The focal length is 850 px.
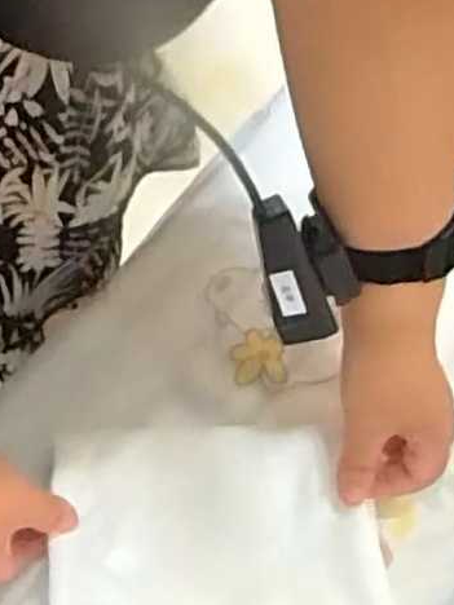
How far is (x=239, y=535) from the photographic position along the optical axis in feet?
1.694

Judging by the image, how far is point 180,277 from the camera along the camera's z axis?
0.648 meters

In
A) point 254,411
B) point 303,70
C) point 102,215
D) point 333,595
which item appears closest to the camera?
point 303,70

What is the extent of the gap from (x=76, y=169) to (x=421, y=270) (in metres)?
0.283

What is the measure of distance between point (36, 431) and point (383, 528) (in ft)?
0.800

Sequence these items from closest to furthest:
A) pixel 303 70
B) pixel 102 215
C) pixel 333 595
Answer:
pixel 303 70, pixel 333 595, pixel 102 215

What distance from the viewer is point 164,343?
619 millimetres

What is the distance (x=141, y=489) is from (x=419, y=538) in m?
0.187

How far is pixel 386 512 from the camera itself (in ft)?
1.773

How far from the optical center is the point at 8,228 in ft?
2.046

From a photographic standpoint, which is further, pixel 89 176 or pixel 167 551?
pixel 89 176

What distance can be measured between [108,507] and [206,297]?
18.3 centimetres

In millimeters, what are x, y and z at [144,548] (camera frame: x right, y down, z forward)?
(-51, 153, 513)

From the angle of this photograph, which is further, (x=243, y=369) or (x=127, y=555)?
(x=243, y=369)

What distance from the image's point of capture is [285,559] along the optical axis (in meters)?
0.508

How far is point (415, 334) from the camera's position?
466 mm

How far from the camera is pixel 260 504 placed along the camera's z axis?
1.713 feet

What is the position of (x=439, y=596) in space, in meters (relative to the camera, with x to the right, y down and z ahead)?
(0.136, 0.189, 0.539)

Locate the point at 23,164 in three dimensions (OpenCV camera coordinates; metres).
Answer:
(-0.138, -0.093, 0.578)

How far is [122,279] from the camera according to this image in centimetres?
66.1

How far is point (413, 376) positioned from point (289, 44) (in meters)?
0.195

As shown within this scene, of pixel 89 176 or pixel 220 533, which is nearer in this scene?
pixel 220 533

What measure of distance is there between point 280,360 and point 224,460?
0.099 meters
